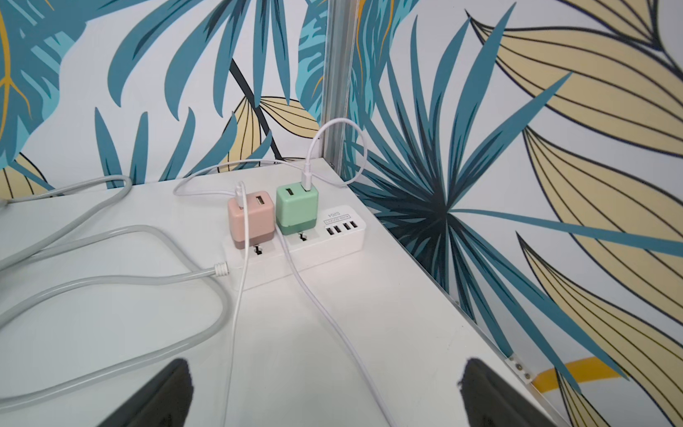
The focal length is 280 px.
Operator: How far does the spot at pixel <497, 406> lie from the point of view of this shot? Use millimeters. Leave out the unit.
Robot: 79
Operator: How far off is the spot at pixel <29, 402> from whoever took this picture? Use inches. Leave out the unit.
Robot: 7.3
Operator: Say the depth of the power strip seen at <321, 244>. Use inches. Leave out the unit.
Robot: 12.3
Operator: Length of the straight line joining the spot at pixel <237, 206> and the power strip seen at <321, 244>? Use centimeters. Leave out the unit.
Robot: 9.9
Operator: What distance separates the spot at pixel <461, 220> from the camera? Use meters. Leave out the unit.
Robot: 0.347
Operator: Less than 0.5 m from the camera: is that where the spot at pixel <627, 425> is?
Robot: yes
